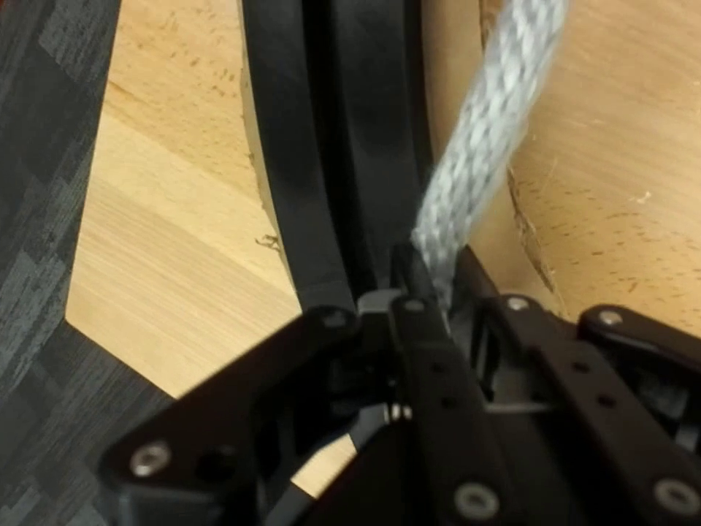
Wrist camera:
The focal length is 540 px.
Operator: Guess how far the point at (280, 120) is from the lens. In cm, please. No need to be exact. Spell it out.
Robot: Twenty centimetres
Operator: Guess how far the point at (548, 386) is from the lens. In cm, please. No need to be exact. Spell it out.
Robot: Nine centimetres
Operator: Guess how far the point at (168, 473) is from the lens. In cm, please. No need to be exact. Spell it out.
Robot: Eight centimetres
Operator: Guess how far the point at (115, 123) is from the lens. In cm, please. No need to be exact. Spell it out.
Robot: Thirty-four centimetres
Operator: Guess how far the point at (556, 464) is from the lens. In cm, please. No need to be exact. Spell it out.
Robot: Eight centimetres
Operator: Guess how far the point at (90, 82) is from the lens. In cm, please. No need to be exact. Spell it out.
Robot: One hundred fifty-five centimetres
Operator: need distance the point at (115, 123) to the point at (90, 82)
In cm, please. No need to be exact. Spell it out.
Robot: One hundred forty-two centimetres
